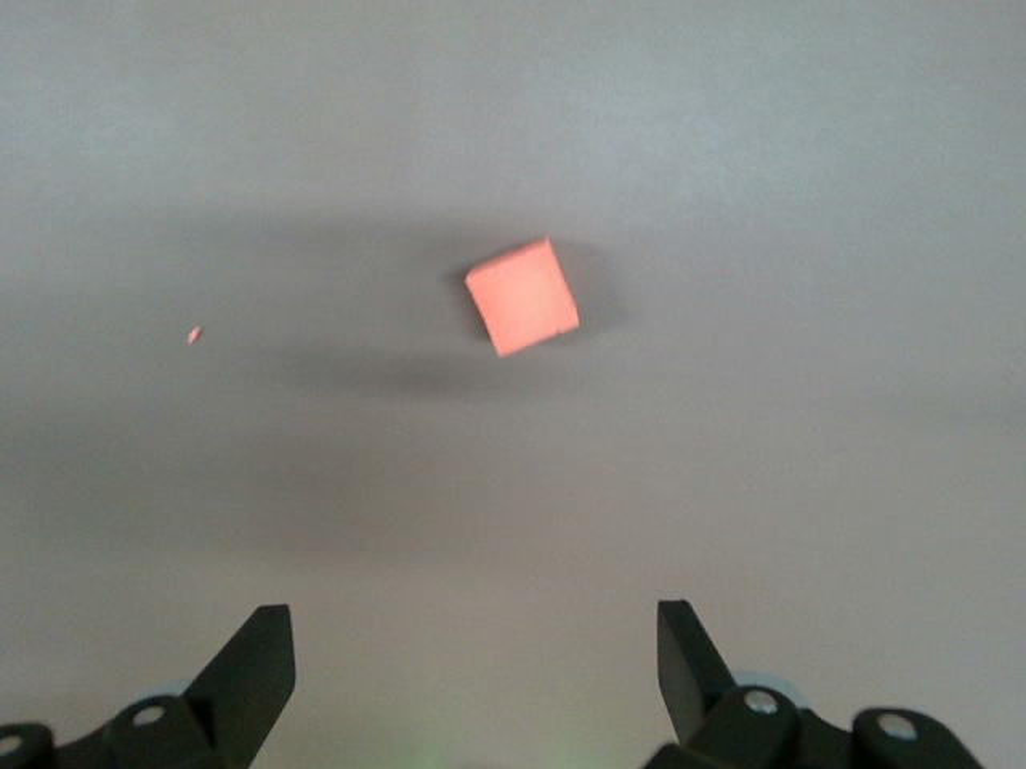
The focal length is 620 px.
Prompt: Pushing the tiny orange crumb at (196, 335) rightward: does that bring it nearer the image centre?
a. no
b. yes
Response: b.

Prompt: Suppose the image were accidentally flipped left-to-right. On which side of centre would the tiny orange crumb at (196, 335) then be, left or right?
a. right
b. left
Response: a.

